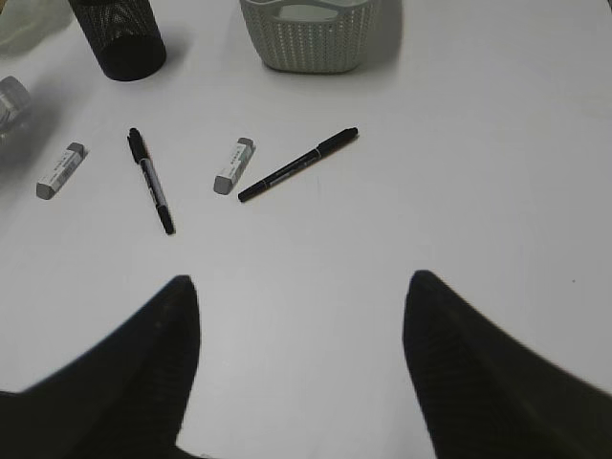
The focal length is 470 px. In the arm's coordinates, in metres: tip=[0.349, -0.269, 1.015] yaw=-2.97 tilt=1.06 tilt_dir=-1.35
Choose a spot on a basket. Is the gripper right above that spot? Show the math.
Basket: pixel (312, 33)
Going straight down, the gripper lands at: (330, 458)
Error right in the picture ≈ 0.001 m
Error up in the picture ≈ 0.370 m
Picture right, in the arm's axes = (cos(yaw), sin(yaw)) = (cos(-2.97), sin(-2.97)) = (-0.985, -0.171)
Picture up, in the arm's axes = (-sin(yaw), cos(yaw)) = (0.171, -0.985)
Move = error right × picture right + error up × picture up = 0.001 × (-0.985, -0.171) + 0.370 × (0.171, -0.985) = (0.062, -0.365) m
Goal = tip + move = (0.349, -0.269) + (0.062, -0.365) = (0.411, -0.634) m
Distance to move = √(0.062² + (-0.365)²) = 0.370 m
Lined up (within 0.02 m)? 0.370 ≥ 0.02, so no
